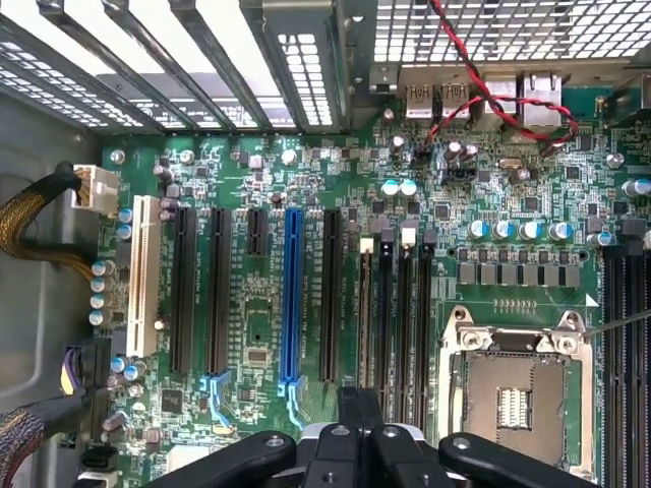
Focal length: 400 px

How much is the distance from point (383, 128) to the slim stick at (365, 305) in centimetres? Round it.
10 centimetres

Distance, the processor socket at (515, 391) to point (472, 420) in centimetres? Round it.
3 centimetres

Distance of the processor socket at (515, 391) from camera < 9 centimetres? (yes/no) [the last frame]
no

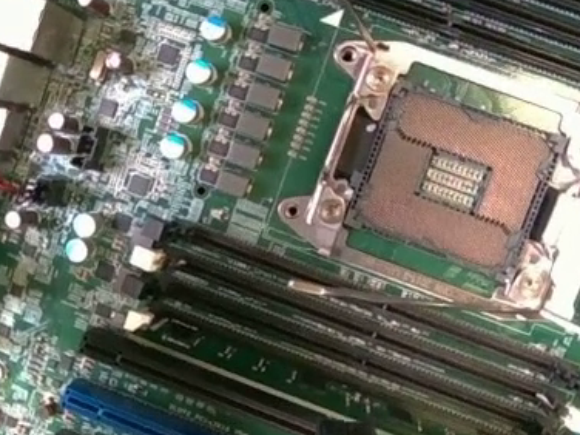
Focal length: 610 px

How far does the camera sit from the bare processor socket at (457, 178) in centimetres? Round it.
20 centimetres

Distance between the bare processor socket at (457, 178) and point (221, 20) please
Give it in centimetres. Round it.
9 centimetres

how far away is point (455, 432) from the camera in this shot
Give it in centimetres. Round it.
20 centimetres

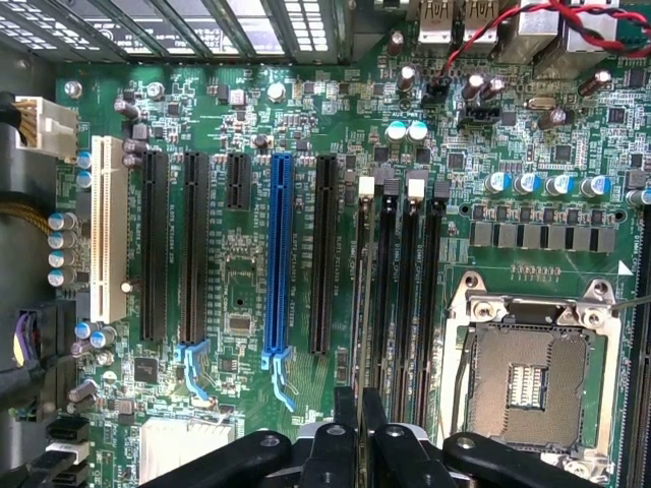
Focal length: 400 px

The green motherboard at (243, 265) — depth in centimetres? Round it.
19 centimetres

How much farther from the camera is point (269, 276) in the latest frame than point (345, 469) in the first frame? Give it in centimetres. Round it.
10 centimetres

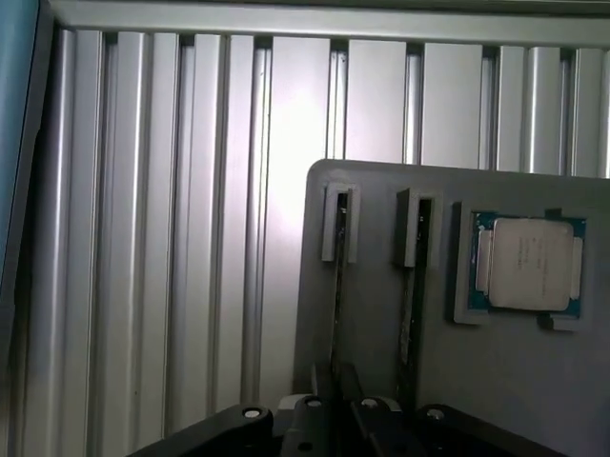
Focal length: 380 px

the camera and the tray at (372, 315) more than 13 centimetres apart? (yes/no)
yes

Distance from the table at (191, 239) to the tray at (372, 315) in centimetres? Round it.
10 centimetres

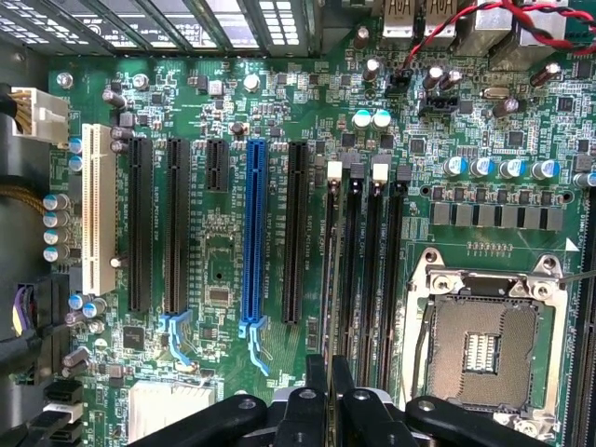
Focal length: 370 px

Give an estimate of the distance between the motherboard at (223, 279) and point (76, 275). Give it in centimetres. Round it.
8 centimetres

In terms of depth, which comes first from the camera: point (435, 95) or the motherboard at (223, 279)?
point (435, 95)

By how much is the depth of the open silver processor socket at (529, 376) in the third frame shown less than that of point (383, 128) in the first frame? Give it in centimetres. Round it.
4 centimetres

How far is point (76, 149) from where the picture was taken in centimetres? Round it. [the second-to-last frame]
20 centimetres

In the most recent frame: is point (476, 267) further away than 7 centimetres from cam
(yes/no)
yes

